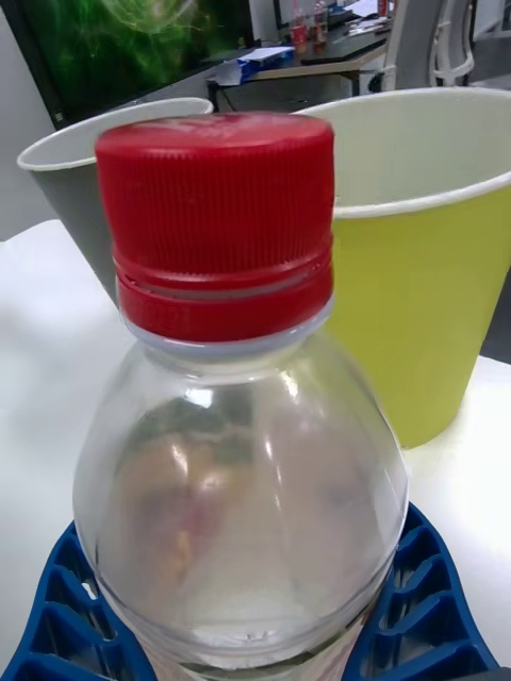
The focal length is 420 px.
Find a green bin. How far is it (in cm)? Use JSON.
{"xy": [437, 287], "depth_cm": 22.4}
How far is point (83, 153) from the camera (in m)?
0.509
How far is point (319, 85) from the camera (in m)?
2.796
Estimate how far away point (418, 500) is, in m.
0.314
